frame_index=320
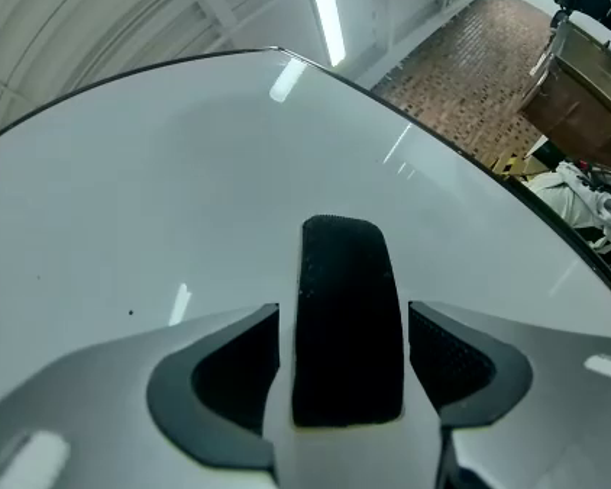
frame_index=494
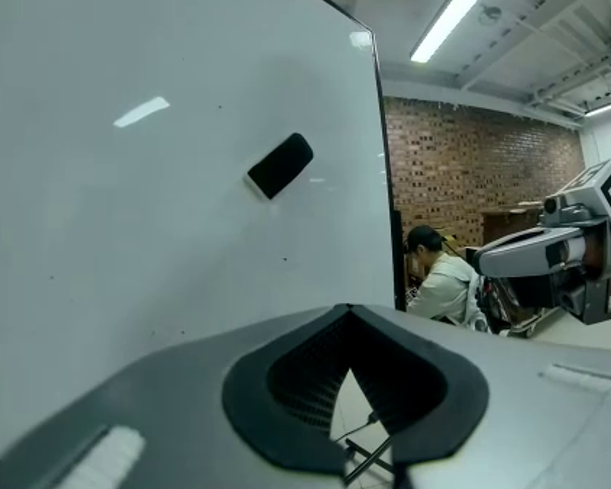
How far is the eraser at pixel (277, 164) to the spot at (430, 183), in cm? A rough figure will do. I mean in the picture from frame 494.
Estimated: 247cm.
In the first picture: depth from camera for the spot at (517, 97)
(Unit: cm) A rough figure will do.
Approximately 146cm.
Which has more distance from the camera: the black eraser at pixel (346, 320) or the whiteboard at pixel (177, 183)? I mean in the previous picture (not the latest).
The whiteboard is further.
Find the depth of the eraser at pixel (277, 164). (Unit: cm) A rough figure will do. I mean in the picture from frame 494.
Approximately 33cm.
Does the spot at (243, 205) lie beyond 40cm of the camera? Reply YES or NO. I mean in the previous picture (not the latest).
NO
